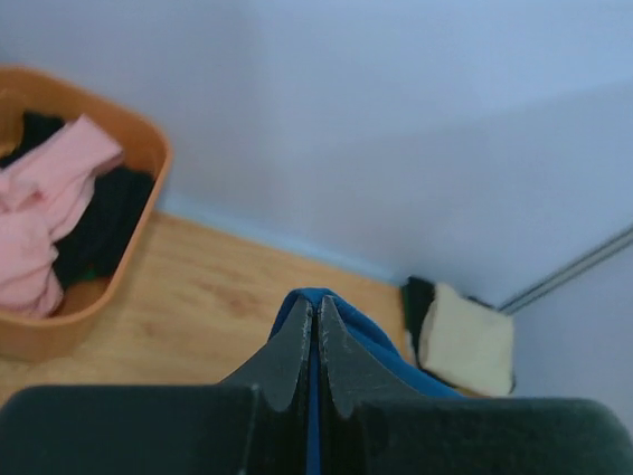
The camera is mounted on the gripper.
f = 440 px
Operator: Please report the distance between the lens and the orange basket near (77, 323). (in m) A rough figure will do.
Robot: The camera sees the orange basket near (77, 323) at a depth of 0.49 m.
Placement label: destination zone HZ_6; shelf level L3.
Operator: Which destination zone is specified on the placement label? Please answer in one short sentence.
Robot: The specified destination zone is HZ_6.
Operator: Which is the more faraway one, the spot at (425, 211) or the point near (20, 215)?
Robot: Out of the spot at (425, 211) and the point near (20, 215), the one further from the camera is the spot at (425, 211).
Operator: Which lies at a shorter distance from the camera: the spot at (600, 364) or the spot at (417, 46)?
Robot: Of the spot at (600, 364) and the spot at (417, 46), the shallower in depth is the spot at (417, 46).
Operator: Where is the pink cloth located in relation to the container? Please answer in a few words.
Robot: Inside the container, beside dark cloth.
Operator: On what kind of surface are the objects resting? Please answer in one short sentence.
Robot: The objects are resting on a light brown surface that looks like wood.
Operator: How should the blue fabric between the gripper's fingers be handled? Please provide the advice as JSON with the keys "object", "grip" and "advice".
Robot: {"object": "blue fabric", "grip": "gentle pinch", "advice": "Hold a fold of the fabric securely and lift it slowly so that it does not slip or snag."}
